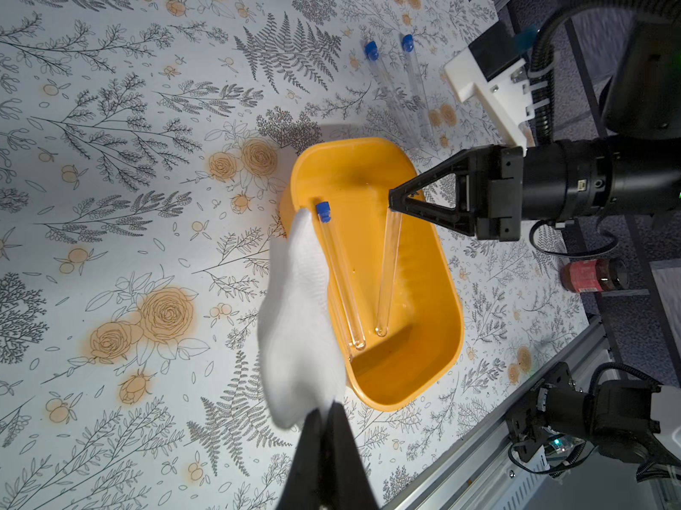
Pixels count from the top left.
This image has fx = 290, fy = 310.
Of the point at [478, 416] and the point at [281, 82], is the latter farther from the camera? Yes or no?
Answer: No.
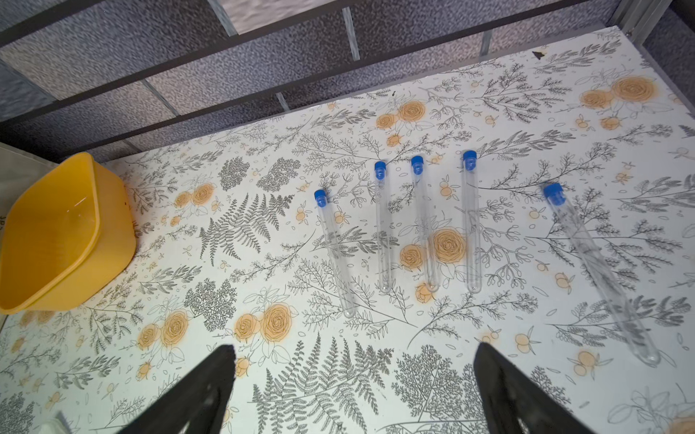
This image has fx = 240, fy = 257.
Of the point at [471, 107] and the point at [578, 174], is the latter farther from the camera? Yes or no?
Answer: No.
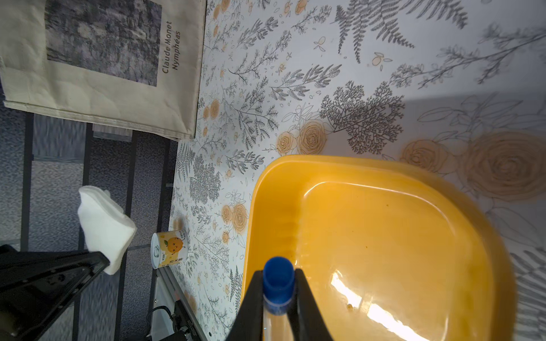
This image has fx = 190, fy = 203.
Of the point at [457, 76] and the point at [90, 101], is the latter farther from the camera? Yes or no?
Answer: Yes.
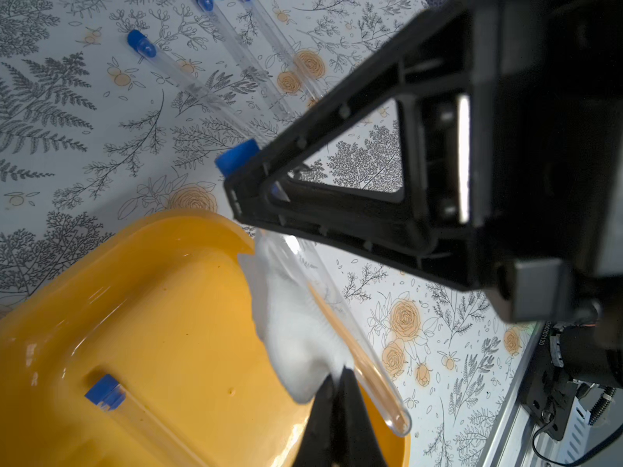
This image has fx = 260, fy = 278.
Of the point at [120, 415] and the point at [333, 398], is the latter farther from the camera? Yes or no?
Answer: No.
